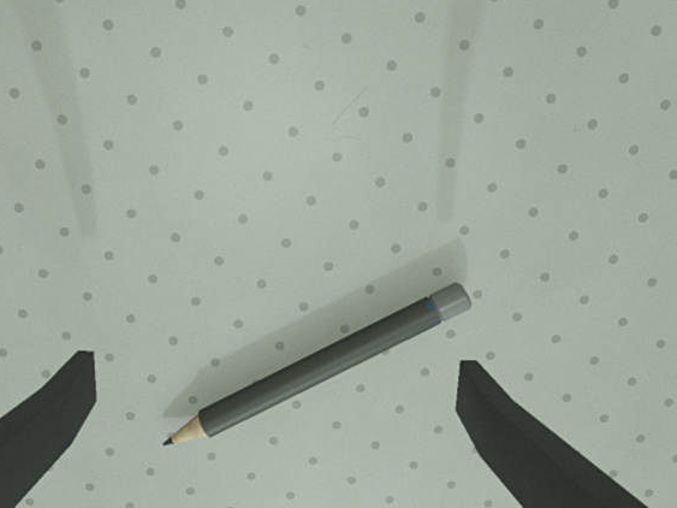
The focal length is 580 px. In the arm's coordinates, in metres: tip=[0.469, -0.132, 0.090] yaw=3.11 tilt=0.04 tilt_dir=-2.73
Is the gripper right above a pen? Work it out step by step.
Pen: at (326, 364)
Where the gripper would land: (273, 341)
Error right in the image ≈ 0.016 m
Error up in the image ≈ -0.003 m
Image right, in the arm's axes = (cos(yaw), sin(yaw)) = (cos(3.11), sin(3.11)) = (-1.000, 0.032)
Image up, in the arm's axes = (-sin(yaw), cos(yaw)) = (-0.032, -1.000)
Move = error right · image right + error up · image up = 0.016 · (-1.000, 0.032) + (-0.003) · (-0.032, -1.000) = (-0.016, 0.004) m
New position = tip + move = (0.469, -0.132) + (-0.016, 0.004) = (0.453, -0.128) m
Length of the move = √((-0.016)² + 0.004²) = 0.016 m
Lined up (within 0.02 m)? 0.016 < 0.02, so yes
